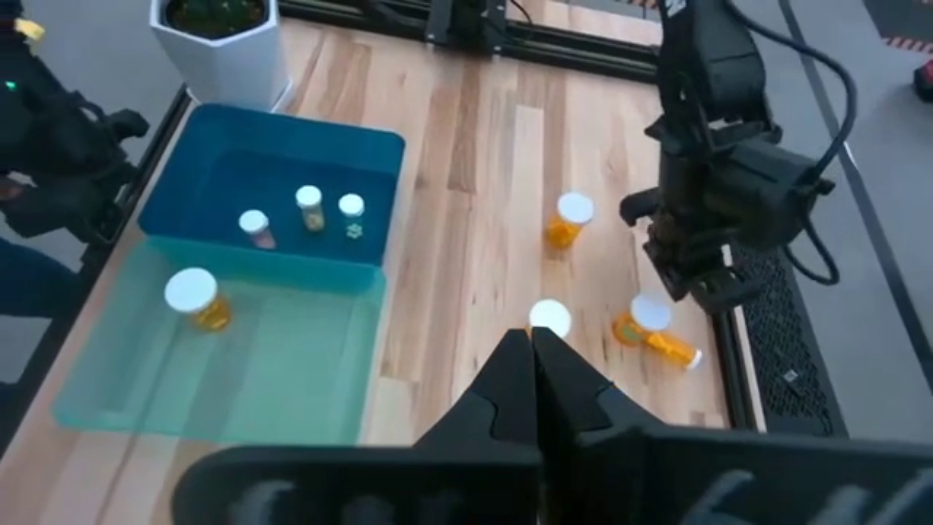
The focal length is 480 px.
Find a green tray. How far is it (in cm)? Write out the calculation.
Position in the image: (260, 381)
Edge pixels: (91, 334), (371, 364)
Apparent span = √((371 − 91)² + (364 − 334)²) = 282 px
Actual span ≈ 28.9 cm
Distance from the camera = focal length × actual span / apparent span = 480 × 28.9 / 282 = 49.2 cm
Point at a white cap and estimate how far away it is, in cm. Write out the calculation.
Position in the image: (193, 283)
Edge pixels: (165, 290), (216, 290)
Apparent span = 216 − 165 = 51 px
Actual span ≈ 4.7 cm
Distance from the camera = focal length × actual span / apparent span = 480 × 4.7 / 51 = 44.2 cm
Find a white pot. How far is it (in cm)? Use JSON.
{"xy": [231, 67], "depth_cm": 54.8}
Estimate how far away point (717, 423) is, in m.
0.54
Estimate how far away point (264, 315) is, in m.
0.53
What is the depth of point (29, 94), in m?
0.39
